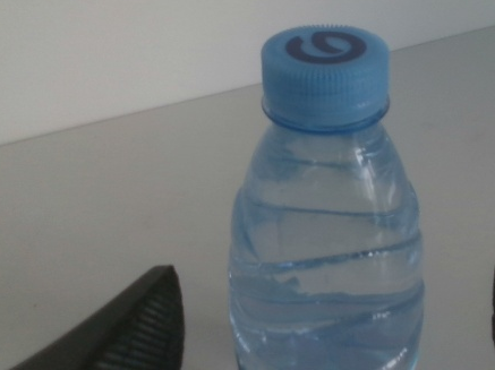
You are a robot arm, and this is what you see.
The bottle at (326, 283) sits 17.2 cm from the gripper's fingertips.
